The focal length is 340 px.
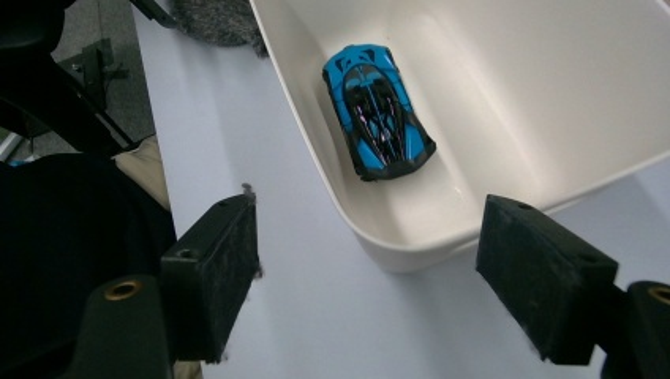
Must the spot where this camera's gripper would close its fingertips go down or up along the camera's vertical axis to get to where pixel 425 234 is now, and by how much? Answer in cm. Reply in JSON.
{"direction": "down", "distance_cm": 3.1}

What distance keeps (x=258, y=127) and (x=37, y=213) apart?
247 mm

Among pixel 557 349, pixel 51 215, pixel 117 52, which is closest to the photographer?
pixel 557 349

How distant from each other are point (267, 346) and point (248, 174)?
155 mm

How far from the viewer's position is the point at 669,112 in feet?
0.658

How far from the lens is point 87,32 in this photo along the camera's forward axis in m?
1.427

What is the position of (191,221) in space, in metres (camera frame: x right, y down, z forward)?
(-0.135, 0.031, 0.324)

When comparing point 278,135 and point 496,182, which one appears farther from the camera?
point 278,135

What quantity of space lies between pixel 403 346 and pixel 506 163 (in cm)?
17.7

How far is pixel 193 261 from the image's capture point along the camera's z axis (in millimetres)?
65

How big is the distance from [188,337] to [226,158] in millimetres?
289

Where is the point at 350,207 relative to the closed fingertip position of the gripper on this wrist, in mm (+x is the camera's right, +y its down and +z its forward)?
(5, 10, 193)

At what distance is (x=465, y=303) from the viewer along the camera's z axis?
0.266m

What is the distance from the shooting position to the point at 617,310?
0.065m

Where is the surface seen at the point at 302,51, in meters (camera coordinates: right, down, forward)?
(-0.033, -0.142, 0.351)

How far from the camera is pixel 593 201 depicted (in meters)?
0.277

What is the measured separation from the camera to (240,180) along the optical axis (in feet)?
1.084

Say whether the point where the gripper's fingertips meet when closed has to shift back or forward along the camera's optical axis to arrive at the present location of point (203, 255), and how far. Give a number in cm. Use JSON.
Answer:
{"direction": "back", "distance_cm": 4.5}

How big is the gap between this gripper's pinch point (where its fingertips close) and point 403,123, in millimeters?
190

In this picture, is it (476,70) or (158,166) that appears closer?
(476,70)

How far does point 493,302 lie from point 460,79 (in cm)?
20.6

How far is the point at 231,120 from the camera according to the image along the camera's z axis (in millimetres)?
355

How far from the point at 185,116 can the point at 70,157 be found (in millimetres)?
225

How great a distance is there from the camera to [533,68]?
284 millimetres

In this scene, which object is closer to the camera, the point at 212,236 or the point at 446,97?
the point at 212,236

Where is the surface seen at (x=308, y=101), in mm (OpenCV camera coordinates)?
(-26, -87, 342)

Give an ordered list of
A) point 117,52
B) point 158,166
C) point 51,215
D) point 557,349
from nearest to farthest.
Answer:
point 557,349 → point 51,215 → point 158,166 → point 117,52
